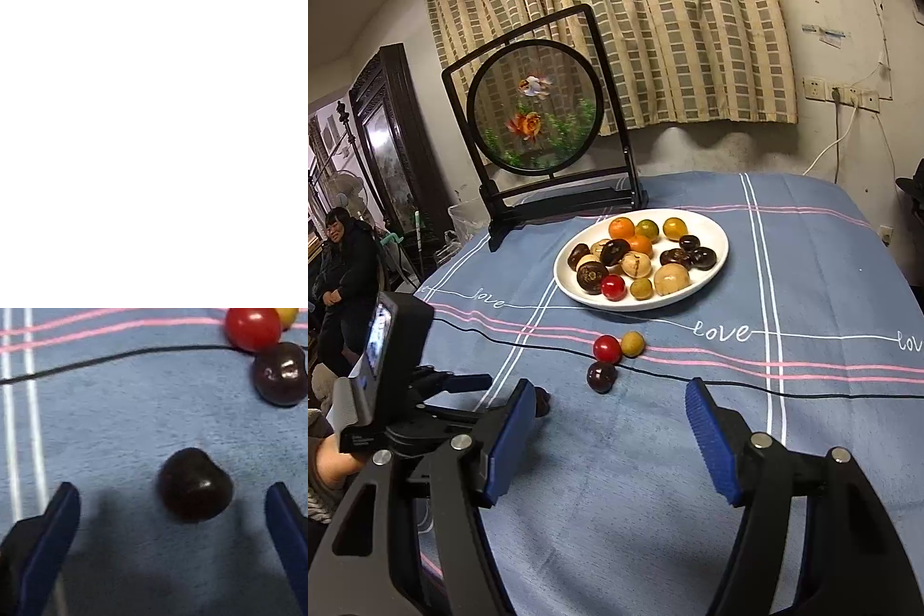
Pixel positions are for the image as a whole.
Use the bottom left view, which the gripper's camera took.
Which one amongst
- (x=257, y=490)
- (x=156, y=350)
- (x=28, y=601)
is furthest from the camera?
(x=156, y=350)

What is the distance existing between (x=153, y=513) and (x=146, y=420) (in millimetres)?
45

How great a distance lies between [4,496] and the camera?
0.500 feet

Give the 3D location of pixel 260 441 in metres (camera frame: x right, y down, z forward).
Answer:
(0.052, -0.009, 0.166)

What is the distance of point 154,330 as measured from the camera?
18.4 cm

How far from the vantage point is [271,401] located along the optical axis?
0.554ft

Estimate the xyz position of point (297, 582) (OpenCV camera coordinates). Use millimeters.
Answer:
(38, 34, 85)

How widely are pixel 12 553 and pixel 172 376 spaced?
12.4 cm

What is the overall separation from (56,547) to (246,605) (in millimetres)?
86

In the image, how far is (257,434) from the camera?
16.7 centimetres

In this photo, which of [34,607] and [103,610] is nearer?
[34,607]

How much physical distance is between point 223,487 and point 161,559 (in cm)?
4.0

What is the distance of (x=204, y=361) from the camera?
7.04 inches

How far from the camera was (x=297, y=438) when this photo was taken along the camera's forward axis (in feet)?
0.545

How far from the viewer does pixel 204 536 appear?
150 mm

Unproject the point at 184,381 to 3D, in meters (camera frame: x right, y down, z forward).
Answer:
(0.016, -0.041, 0.175)

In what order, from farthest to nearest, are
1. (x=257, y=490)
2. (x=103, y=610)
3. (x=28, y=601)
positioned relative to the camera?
1. (x=257, y=490)
2. (x=103, y=610)
3. (x=28, y=601)

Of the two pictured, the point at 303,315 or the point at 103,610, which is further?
the point at 303,315

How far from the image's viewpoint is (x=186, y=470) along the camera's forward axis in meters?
0.140

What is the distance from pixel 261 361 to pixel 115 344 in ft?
0.256

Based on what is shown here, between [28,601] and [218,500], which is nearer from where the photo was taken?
[28,601]

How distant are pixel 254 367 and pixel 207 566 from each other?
9.9cm

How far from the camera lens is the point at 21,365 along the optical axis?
0.174 metres
